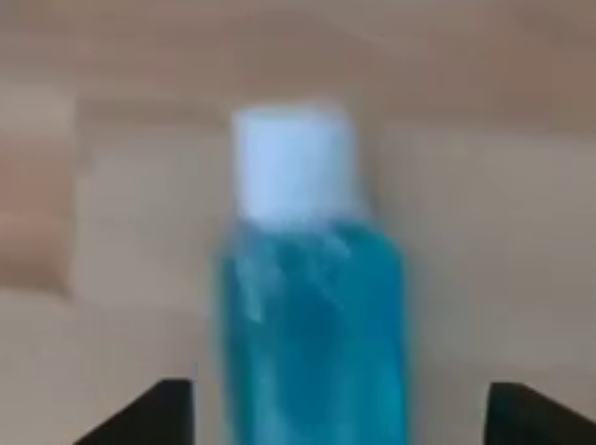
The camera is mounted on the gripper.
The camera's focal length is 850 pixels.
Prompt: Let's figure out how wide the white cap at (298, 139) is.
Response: 0.8 in

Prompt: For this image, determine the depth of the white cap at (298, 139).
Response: 5.8 in

